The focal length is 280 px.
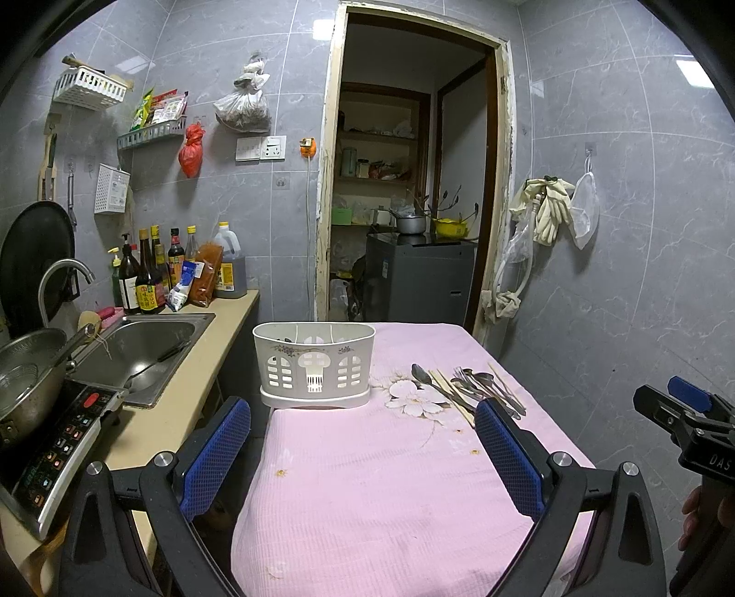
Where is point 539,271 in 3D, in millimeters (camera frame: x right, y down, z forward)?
(702, -195, 963)

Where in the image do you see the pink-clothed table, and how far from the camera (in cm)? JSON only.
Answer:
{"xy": [391, 482], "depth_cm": 31.3}

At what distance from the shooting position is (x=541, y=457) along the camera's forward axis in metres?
0.066

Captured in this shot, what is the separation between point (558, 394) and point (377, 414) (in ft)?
2.702

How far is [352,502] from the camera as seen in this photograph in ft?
0.930

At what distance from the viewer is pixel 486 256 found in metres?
1.122

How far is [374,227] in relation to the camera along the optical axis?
2.123 metres

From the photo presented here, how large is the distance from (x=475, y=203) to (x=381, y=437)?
1502 mm

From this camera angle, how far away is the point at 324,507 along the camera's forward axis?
0.274m

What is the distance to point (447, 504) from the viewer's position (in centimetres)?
27.8

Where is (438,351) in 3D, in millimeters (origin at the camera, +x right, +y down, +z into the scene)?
(177, 73, 650)

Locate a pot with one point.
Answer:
[23,372]

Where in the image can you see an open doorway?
(404, 207)

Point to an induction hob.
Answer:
(55, 450)

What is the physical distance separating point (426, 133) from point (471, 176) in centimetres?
75.1

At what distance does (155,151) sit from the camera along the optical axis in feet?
2.229

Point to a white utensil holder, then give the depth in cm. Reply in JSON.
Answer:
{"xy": [315, 365], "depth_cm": 41.0}

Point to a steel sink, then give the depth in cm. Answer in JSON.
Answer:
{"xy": [138, 349], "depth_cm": 66.3}

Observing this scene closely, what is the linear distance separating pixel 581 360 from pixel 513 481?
0.974 meters

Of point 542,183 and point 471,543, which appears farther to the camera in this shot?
point 542,183

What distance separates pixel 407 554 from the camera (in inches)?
8.57

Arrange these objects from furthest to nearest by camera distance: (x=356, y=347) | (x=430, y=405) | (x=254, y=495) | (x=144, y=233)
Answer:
1. (x=144, y=233)
2. (x=430, y=405)
3. (x=356, y=347)
4. (x=254, y=495)

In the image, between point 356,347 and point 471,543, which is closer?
point 471,543
